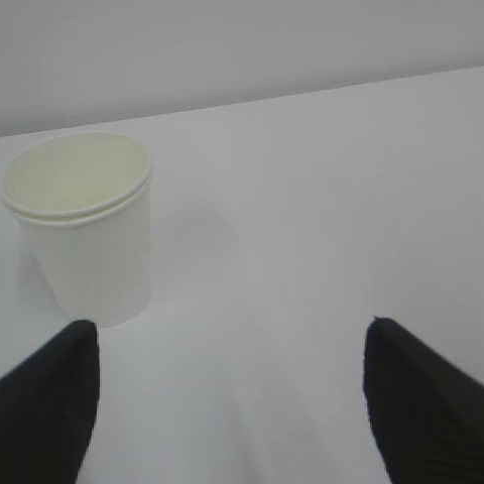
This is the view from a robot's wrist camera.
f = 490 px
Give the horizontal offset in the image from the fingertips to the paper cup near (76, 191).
Taken left-right from the claw, the paper cup near (76, 191) is located 8.4cm to the left.
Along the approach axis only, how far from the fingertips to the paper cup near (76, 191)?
Depth-wise, along the approach, the paper cup near (76, 191) lies in front of the fingers by 16.1cm.
